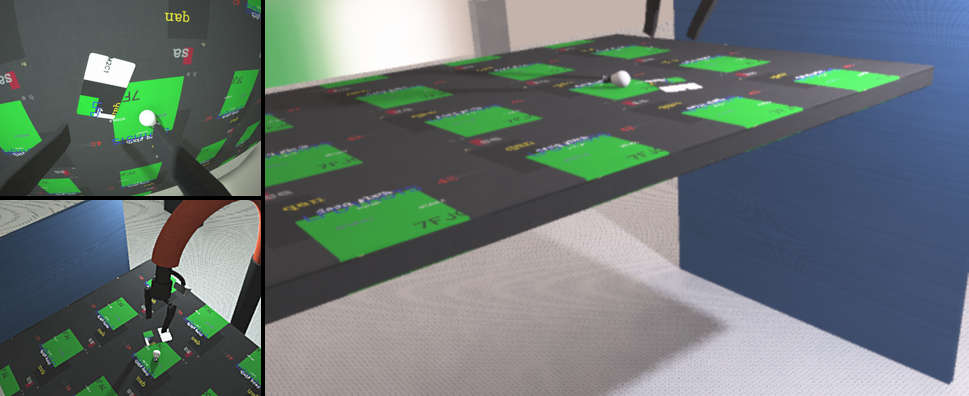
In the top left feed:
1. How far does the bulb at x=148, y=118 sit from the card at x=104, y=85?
7.3 centimeters
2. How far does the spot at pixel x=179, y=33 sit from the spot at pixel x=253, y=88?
26.9 centimeters
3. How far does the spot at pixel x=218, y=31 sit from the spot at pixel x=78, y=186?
44.3 centimeters
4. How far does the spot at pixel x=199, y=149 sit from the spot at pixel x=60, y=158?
33.8 centimeters
